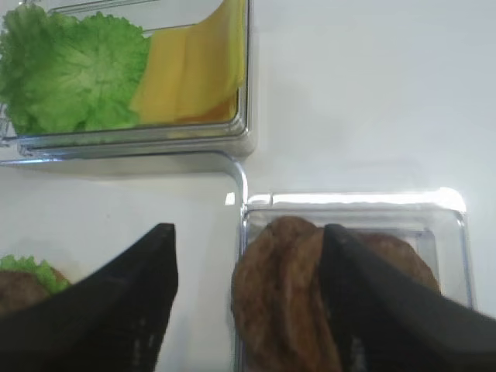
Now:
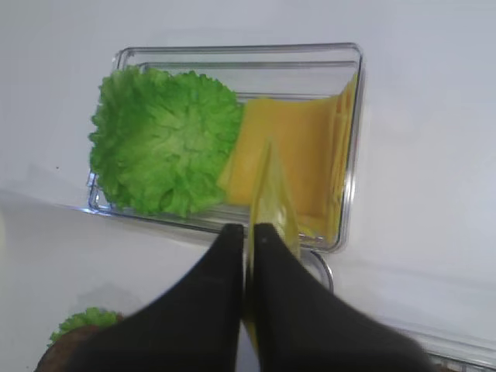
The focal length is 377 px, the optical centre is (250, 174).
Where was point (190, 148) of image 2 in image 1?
[101, 80]
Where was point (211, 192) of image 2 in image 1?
[124, 119]
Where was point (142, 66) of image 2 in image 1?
[50, 12]
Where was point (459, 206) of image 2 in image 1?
[346, 101]
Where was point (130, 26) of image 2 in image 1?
out of view
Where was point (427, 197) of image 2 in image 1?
[320, 98]
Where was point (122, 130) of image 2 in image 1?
[29, 63]
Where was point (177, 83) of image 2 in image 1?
[85, 26]
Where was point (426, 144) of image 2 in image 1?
[315, 55]
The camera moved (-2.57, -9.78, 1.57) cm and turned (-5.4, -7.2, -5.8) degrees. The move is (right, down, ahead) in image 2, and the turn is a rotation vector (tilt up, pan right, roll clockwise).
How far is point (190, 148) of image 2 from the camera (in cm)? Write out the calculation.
Match in image 1: (101, 80)
Lens distortion: small
With the camera's turn undone = (101, 80) rotated by (5.4, 7.2, 5.8) degrees = (162, 34)
Parallax in y = 34 - 148 = -114 px
Pixels from centre = 34 - 174 = -140 px
Depth = (focal length * move down - pixels from centre * move ahead) / parallax = (377 * (-9.78) - (-140) * 1.57) / (-114) = (-3687.06 - (-219.8)) / (-114) = -3467.26 / (-114) = 30.4 cm
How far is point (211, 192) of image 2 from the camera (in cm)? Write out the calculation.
Match in image 1: (124, 119)
Lens distortion: small
With the camera's turn undone = (124, 119) rotated by (5.4, 7.2, 5.8) degrees = (181, 74)
Parallax in y = 74 - 192 = -118 px
Pixels from centre = 74 - 174 = -100 px
Depth = (focal length * move down - pixels from centre * move ahead) / parallax = (377 * (-9.78) - (-100) * 1.57) / (-118) = (-3687.06 - (-157)) / (-118) = -3530.06 / (-118) = 29.9 cm
